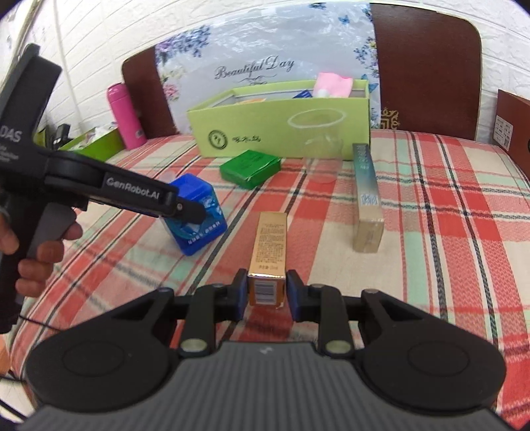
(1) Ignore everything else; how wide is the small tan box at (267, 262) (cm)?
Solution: 1.9 centimeters.
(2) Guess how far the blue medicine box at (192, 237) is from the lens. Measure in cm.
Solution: 22.1 centimeters.
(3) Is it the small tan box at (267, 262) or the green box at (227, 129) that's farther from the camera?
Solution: The green box.
